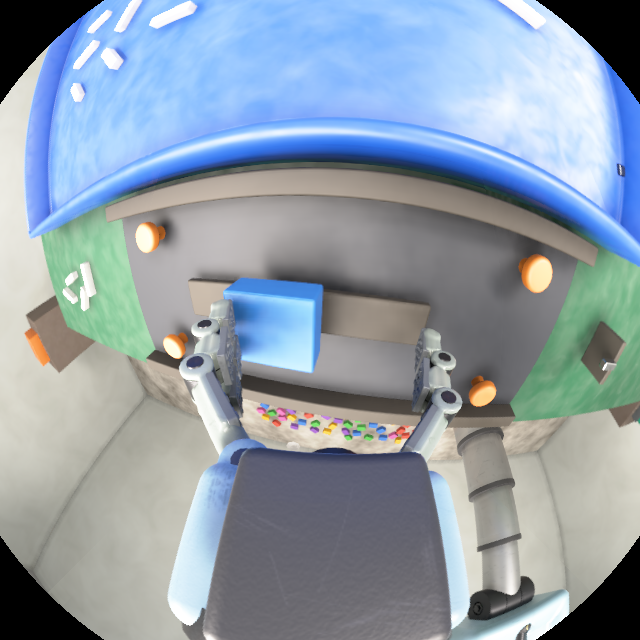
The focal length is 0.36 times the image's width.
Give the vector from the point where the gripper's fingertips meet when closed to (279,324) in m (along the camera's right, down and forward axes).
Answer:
(-0.030, -0.007, -0.006)

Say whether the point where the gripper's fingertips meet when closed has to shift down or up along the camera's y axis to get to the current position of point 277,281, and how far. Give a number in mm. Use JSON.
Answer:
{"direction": "up", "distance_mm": 35}

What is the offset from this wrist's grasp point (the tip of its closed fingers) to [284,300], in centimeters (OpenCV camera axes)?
(-2.5, -2.0, -1.5)

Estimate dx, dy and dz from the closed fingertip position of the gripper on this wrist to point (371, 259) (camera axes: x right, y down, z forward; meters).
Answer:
(0.031, -0.052, 0.012)

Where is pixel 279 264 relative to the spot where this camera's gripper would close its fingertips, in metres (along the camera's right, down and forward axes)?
(-0.036, -0.052, 0.027)

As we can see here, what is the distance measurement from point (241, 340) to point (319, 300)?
0.060 meters

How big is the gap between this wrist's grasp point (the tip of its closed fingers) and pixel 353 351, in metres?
0.062

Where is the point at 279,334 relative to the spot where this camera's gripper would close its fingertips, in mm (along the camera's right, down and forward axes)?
(-30, 0, -2)

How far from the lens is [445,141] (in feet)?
0.231

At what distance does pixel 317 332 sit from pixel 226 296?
62 millimetres

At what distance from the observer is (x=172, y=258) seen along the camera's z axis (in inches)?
7.36

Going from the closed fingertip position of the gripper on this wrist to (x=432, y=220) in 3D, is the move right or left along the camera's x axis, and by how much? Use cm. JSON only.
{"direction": "right", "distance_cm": 7.1}

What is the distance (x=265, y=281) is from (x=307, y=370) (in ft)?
0.215

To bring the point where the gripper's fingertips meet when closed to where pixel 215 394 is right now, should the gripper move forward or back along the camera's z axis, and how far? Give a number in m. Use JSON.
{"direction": "back", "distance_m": 0.074}

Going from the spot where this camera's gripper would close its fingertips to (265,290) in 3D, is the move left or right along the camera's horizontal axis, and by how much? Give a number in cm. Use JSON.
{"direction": "left", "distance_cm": 3.8}

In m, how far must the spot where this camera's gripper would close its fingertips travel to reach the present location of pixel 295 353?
0.024

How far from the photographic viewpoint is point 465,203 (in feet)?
0.348

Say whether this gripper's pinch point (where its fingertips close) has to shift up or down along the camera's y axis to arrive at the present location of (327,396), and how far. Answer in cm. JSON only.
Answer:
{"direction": "down", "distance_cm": 6.6}

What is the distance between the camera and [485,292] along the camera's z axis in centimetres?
14.9

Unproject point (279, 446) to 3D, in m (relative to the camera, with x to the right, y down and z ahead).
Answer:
(-0.332, 1.038, 1.696)
